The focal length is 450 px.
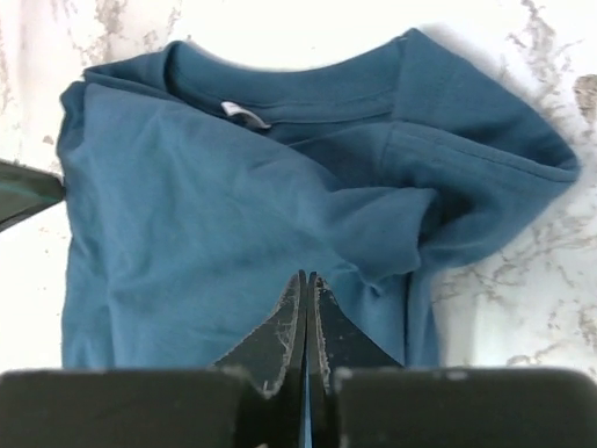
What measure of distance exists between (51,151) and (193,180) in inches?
8.45

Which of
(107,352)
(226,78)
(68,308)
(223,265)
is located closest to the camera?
(223,265)

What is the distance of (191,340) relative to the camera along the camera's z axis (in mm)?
215

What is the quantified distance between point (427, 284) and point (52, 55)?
326 mm

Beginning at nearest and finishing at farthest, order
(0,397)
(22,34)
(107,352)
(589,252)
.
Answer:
(0,397) < (589,252) < (107,352) < (22,34)

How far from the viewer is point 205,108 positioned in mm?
236

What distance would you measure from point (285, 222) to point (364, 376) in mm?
150

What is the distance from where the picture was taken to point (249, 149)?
0.18m

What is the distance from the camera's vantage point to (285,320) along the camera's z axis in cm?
10.4

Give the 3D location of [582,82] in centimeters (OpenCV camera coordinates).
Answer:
(9.2, -4.6, 14.2)

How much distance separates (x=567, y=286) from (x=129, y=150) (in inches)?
7.47

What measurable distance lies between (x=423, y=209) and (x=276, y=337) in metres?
0.07

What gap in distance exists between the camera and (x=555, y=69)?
0.481 feet

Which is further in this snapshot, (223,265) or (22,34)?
(22,34)

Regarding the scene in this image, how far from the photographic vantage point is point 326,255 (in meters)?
0.18

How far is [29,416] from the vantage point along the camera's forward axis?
3.2 centimetres

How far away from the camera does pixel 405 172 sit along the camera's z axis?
158 mm

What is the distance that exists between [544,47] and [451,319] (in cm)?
10.4

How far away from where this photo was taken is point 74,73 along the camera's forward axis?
1.062 ft

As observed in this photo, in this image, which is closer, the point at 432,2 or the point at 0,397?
the point at 0,397

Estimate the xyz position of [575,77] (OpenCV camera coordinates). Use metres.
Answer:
(0.090, -0.048, 0.143)

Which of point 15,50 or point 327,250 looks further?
point 15,50

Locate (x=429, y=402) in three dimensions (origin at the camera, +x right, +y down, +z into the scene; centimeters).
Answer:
(0.9, 1.3, 3.2)
